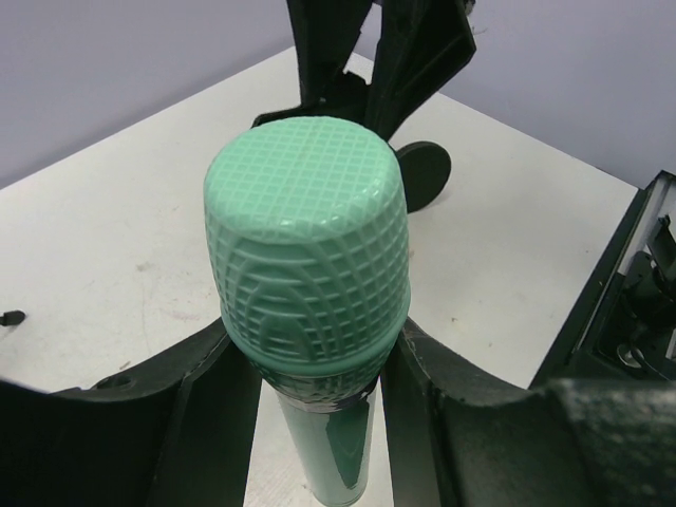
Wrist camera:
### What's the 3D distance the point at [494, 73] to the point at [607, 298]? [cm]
~45.2 centimetres

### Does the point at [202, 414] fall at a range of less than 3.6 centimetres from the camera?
no

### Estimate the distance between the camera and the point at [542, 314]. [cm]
~51.4 centimetres

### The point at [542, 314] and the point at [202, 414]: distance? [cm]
~51.9 centimetres

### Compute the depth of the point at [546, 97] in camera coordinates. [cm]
~72.3 centimetres

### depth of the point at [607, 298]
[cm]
~53.0 centimetres

